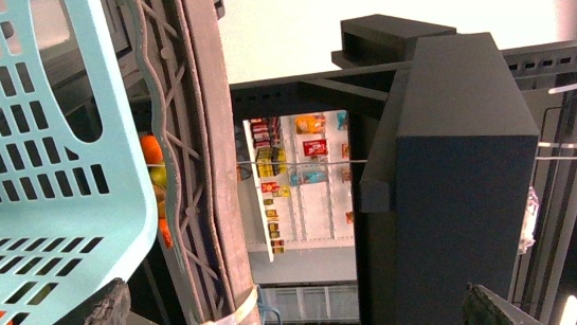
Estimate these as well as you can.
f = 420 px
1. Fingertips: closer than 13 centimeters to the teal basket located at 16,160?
no
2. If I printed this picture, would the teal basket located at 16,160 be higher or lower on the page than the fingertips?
higher
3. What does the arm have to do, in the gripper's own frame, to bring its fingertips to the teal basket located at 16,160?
19.6 centimeters left, 6.3 centimeters down, 22.3 centimeters forward
